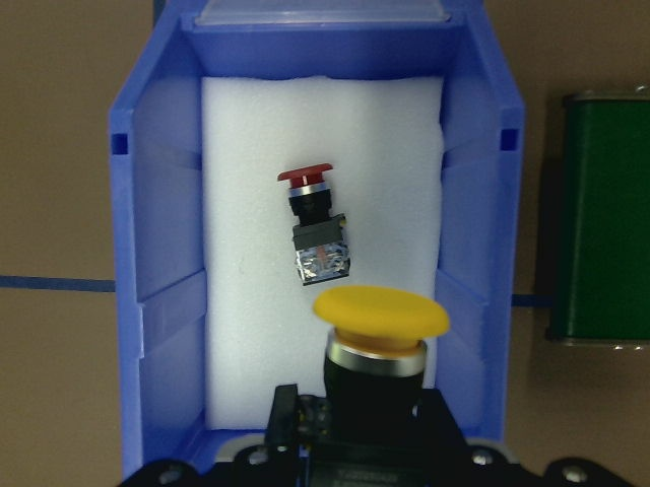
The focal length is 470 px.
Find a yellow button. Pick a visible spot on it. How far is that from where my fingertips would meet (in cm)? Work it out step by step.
Where the fingertips would meet: at (364, 414), depth: about 16.0 cm
Yellow button: at (378, 311), depth: about 13.3 cm
Ahead = object depth - fingertip depth = 13.3 - 16.0 = -2.7 cm
Right of the fingertips: about 0.2 cm
Down from the fingertips: about -3.9 cm
Straight-line distance = sqrt(ahead^2 + right^2 + down^2) = sqrt((-2.7)^2 + 0.2^2 + (-3.9)^2) = 4.7 cm
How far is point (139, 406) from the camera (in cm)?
24.7
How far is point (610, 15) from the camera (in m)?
0.351
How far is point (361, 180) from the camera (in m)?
0.338
